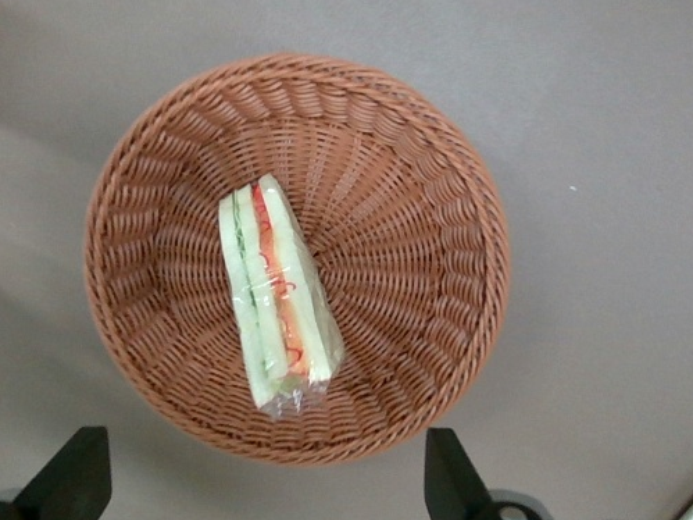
Depth-wise, of the surface at (x=285, y=508) and the surface at (x=54, y=31), the nearer is the surface at (x=54, y=31).
The range from the camera to the surface at (x=640, y=185) is 0.405 m.
In camera coordinates, the surface at (x=460, y=282) has a depth of 0.398 m.
The surface at (x=542, y=63) sits 0.382 m from the camera.
By my estimate, the surface at (x=231, y=178) is 0.390 m from the camera.
The surface at (x=685, y=420) appears at a camera distance of 0.458 m.
